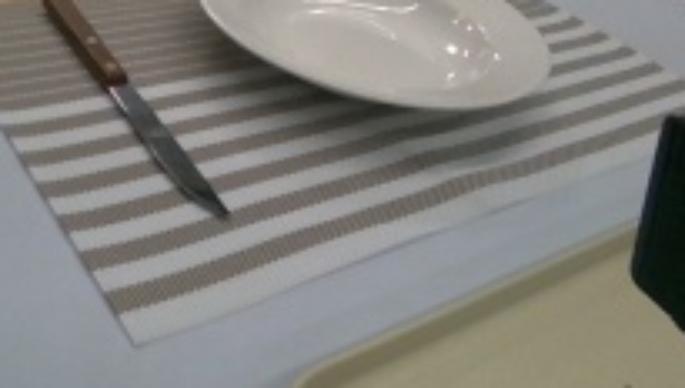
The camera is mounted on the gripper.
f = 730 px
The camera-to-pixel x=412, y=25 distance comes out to 19 in.
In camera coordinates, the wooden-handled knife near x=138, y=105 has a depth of 14 in.
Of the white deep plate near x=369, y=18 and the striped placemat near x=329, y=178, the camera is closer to the striped placemat.
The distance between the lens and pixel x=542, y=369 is 12 in.
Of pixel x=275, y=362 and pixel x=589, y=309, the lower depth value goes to pixel x=275, y=362.
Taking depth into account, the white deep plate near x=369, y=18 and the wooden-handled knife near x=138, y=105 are 8 in apart.
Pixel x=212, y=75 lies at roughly 16 in from the camera.
